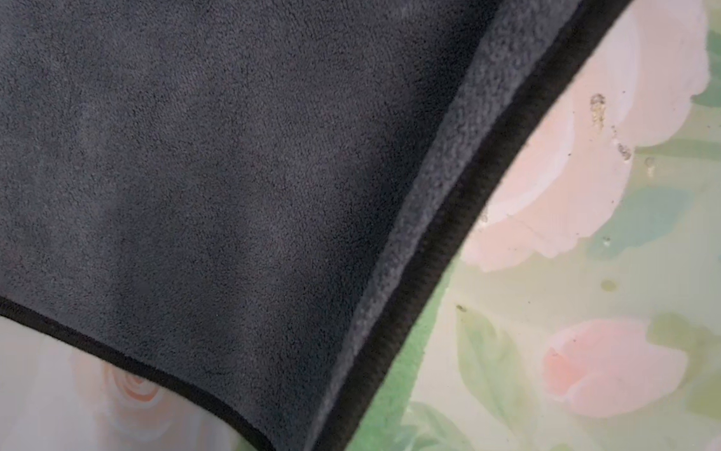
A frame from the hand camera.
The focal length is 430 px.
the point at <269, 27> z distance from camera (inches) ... 6
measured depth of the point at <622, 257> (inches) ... 6
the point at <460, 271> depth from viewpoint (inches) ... 6
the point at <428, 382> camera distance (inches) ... 7
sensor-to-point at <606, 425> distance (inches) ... 6
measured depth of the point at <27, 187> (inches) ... 7
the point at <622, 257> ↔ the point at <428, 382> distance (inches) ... 3
